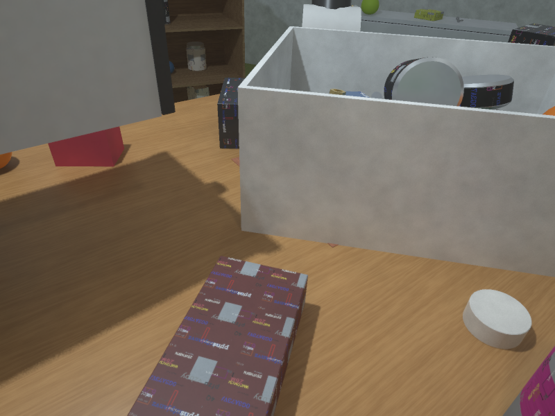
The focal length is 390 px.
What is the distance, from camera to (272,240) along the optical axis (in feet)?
1.453

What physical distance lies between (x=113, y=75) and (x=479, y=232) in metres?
0.369

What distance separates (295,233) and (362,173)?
0.107 m

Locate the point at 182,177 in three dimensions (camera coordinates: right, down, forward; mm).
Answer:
(-136, -44, 548)

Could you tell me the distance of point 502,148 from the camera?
343mm

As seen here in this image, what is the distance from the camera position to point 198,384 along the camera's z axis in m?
0.259

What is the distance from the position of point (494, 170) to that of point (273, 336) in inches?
9.87

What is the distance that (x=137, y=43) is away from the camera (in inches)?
11.48

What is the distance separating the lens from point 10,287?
372 millimetres

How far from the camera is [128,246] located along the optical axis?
426 mm

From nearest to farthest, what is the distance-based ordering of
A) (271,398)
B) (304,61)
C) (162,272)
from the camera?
(271,398)
(162,272)
(304,61)

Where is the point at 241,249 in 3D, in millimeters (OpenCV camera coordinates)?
(-40, 46, 429)

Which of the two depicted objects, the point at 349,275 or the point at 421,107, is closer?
the point at 421,107

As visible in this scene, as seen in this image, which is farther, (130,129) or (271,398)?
(130,129)

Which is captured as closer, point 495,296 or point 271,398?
point 271,398

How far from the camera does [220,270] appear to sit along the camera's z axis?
0.347 m

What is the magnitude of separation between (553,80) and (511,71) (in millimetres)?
59

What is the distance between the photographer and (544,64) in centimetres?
55.7

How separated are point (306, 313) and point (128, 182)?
1.044 feet

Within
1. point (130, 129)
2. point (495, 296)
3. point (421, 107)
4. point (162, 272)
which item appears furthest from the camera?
point (130, 129)

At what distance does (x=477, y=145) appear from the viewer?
346 mm

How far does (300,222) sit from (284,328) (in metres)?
0.156

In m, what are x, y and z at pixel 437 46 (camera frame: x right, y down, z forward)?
(0.236, -0.238, 0.569)
